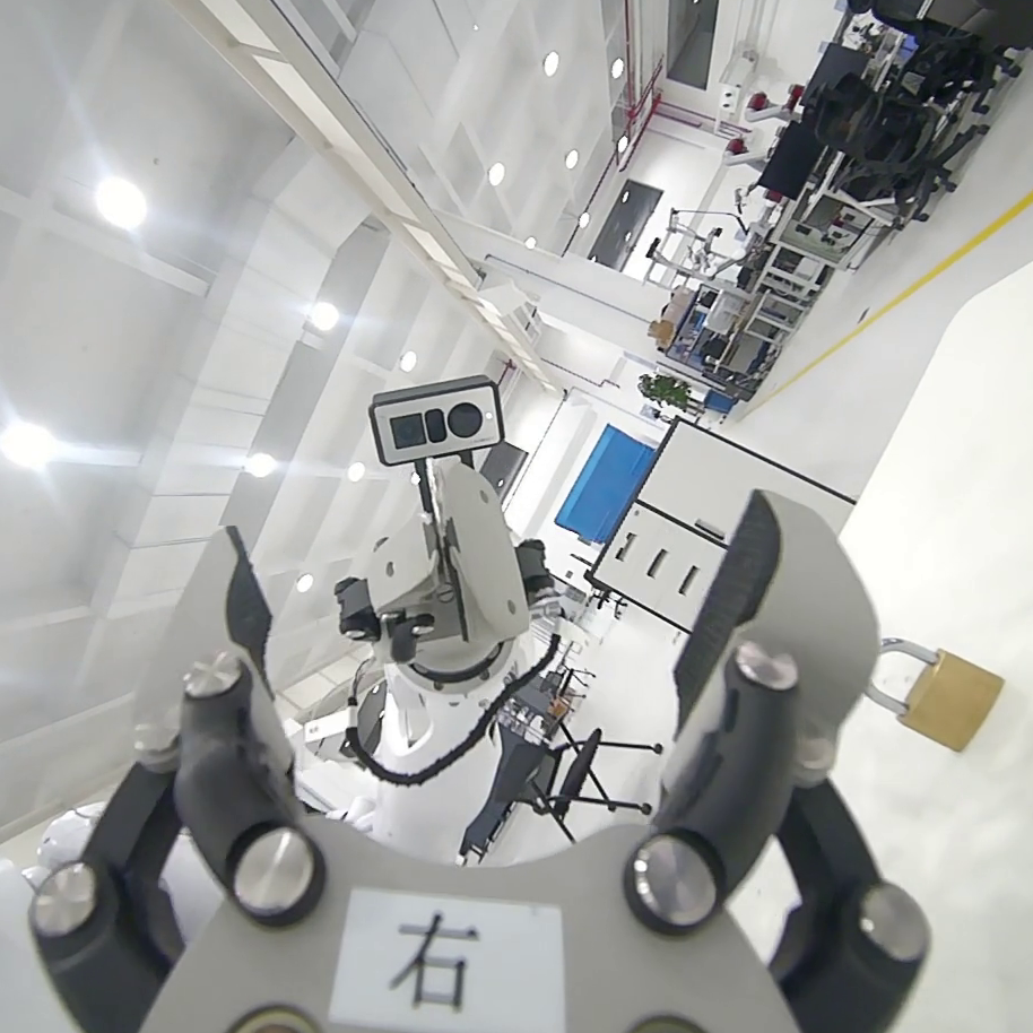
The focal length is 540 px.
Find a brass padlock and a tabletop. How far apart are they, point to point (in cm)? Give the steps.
Brass padlock: at (952, 696), depth: about 25.7 cm
Tabletop: at (1023, 444), depth: about 31.9 cm
Difference across the image: about 17.0 cm
Depth difference = 31.9 - 25.7 = 6.2 cm
Distance = sqrt(difference across the image^2 + depth difference^2) = sqrt(17.0^2 + 6.2^2) = 18.1 cm
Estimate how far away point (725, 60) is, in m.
5.664
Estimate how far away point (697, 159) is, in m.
5.962
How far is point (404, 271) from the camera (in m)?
4.614
